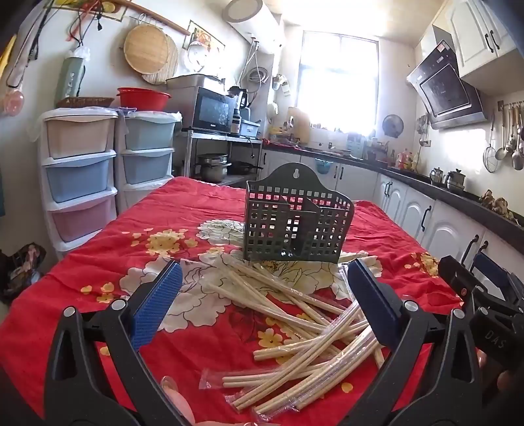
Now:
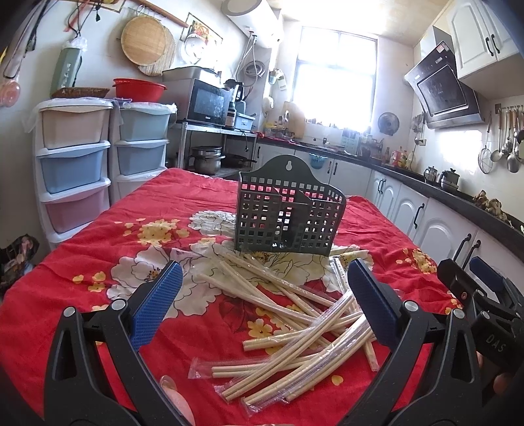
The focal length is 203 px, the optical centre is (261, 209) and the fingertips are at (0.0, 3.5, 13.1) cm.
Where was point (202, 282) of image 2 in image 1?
[212, 292]
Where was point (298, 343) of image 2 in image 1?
[308, 352]
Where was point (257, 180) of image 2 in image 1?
[265, 189]
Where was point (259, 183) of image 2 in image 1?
[267, 192]
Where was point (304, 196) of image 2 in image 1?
[311, 204]
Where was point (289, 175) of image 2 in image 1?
[296, 183]
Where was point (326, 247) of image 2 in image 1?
[335, 254]
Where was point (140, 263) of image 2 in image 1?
[149, 274]
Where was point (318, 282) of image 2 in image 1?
[328, 290]
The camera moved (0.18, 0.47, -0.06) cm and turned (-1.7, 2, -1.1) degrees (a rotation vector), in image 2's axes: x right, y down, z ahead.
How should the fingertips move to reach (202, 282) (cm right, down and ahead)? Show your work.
Match in image 1: (212, 292)
Lens distortion: small
Corrected for the turn = (212, 292) rotated by (1.7, -2, 1.1) degrees = (204, 285)
Shift in y = 285 - 282 = 3 px, too small to triangulate
Depth ≈ 23.6 cm
Right of the camera ≈ -7.4 cm
Down from the camera ≈ 9.3 cm
From the fingertips = (right, down, depth) - fingertips = (-7.4, 9.3, 23.6) - (0.0, 3.5, 13.1) = (-7.4, 5.8, 10.5) cm
Is that point where the fingertips would close? no
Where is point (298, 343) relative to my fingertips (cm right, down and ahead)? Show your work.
Match in image 1: (308, 352)
Lens distortion: too large to triangulate
Depth ≈ 16.2 cm
Right of the camera ≈ 3.5 cm
Down from the camera ≈ 13.0 cm
From the fingertips = (right, down, depth) - fingertips = (3.5, 13.0, 16.2) - (0.0, 3.5, 13.1) = (3.5, 9.5, 3.1) cm
Is that point where the fingertips would close? no
